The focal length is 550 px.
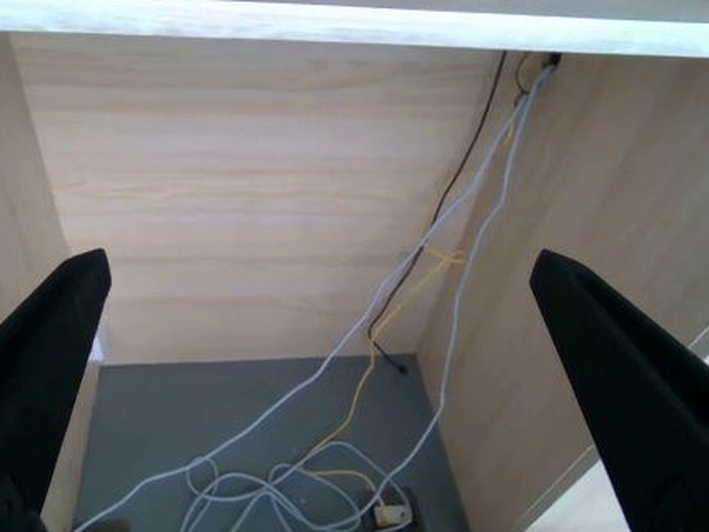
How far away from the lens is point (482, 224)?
1010 millimetres

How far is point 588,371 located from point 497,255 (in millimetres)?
873

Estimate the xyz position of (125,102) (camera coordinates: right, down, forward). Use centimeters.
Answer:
(-32.1, -23.1, 76.8)

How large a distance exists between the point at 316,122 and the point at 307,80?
2.67 inches

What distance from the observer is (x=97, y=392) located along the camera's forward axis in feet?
3.597

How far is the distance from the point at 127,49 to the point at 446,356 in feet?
2.620

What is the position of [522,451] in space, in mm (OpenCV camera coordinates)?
(264, 294, 907)

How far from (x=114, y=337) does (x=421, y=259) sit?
2.074 feet

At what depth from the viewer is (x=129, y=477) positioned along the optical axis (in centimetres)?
100.2

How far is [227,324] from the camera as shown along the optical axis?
112.8 centimetres

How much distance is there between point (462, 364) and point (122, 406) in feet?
2.243

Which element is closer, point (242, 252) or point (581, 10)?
point (581, 10)

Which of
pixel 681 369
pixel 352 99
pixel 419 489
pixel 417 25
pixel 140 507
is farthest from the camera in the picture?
pixel 419 489

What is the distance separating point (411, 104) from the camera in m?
0.873

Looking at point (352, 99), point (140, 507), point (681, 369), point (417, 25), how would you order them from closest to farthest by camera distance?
point (681, 369) < point (417, 25) < point (352, 99) < point (140, 507)

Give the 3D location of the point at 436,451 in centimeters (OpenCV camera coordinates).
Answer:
(16.7, 38.1, 115.7)

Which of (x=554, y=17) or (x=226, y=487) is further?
(x=226, y=487)

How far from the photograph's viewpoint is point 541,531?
90.5 cm

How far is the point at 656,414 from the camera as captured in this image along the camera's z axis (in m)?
0.096

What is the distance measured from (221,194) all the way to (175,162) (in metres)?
0.093

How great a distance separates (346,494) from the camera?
41.83 inches

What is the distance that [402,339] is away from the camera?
125.6 centimetres
